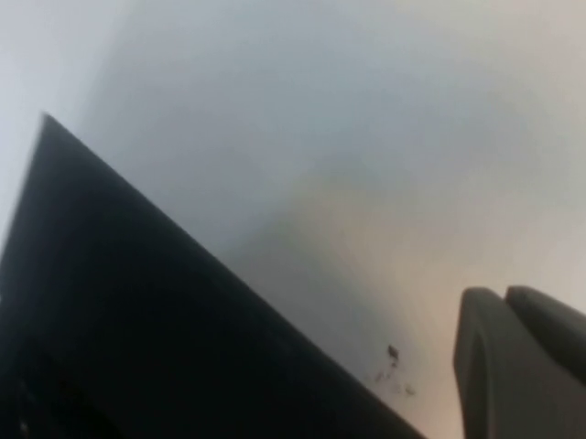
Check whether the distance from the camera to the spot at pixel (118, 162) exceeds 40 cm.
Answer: Nope
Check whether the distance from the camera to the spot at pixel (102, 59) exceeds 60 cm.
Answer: Nope
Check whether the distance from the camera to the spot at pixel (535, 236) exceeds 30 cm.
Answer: Nope
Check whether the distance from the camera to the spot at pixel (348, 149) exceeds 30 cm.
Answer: Nope
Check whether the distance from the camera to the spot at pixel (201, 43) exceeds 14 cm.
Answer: Yep
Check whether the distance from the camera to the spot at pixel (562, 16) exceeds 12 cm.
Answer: Yep
